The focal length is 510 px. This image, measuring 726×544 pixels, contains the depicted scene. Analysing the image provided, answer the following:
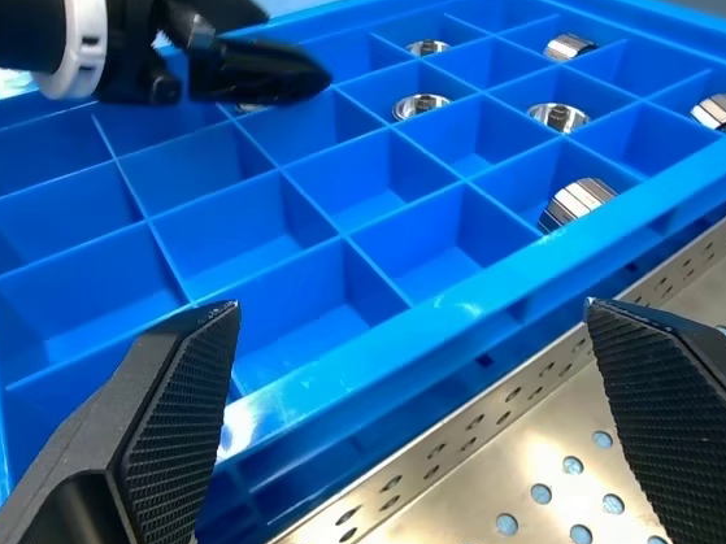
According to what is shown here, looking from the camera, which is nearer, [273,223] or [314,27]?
[273,223]

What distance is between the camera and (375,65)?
30.4 centimetres

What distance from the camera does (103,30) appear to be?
0.180m

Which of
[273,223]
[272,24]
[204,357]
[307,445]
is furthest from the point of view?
[272,24]

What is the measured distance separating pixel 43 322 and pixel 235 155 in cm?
11.0

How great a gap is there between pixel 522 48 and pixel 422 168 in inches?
4.51

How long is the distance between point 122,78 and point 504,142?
17.0 centimetres

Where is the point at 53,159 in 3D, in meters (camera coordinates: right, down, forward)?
(-0.146, -0.053, 0.237)

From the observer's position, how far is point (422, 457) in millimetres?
139

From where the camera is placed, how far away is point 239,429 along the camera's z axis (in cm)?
11.2

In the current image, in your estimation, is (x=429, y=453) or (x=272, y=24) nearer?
(x=429, y=453)

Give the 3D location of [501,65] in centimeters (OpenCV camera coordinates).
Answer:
(7.9, -11.8, 29.1)

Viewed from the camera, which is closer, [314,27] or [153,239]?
[153,239]

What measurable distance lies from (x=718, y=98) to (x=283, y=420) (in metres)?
0.242

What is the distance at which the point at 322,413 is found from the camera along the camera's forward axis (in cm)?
11.7

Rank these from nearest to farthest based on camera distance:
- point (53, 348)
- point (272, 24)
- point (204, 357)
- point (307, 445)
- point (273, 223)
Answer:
1. point (204, 357)
2. point (307, 445)
3. point (53, 348)
4. point (273, 223)
5. point (272, 24)

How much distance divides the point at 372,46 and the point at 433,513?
25.1 cm

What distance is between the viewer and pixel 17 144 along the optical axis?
22.6 centimetres

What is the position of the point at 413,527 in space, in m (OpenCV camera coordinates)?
(0.015, 0.078, 0.158)

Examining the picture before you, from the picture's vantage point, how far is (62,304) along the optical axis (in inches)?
7.27

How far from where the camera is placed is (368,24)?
0.973 feet

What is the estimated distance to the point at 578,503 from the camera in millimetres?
164
